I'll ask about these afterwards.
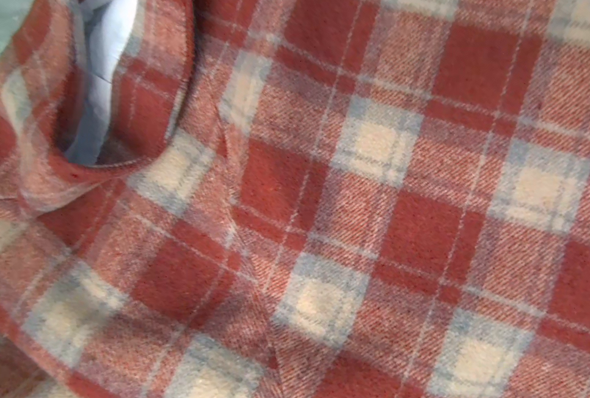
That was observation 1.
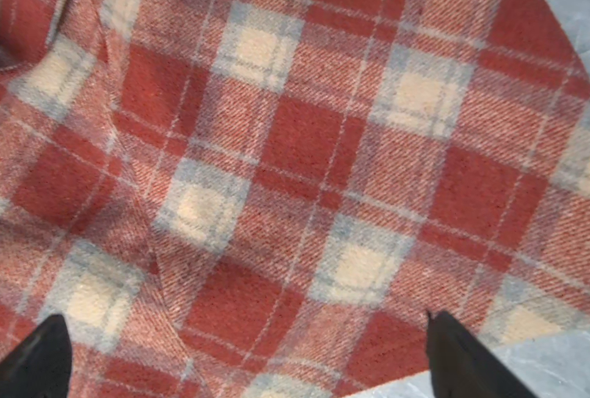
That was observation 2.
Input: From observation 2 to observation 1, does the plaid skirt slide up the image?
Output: no
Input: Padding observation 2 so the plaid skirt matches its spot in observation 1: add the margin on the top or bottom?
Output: top
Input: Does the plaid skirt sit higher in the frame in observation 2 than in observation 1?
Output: yes
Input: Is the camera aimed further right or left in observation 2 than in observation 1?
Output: right
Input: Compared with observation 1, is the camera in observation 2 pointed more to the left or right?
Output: right
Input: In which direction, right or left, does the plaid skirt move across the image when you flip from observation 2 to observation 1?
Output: right
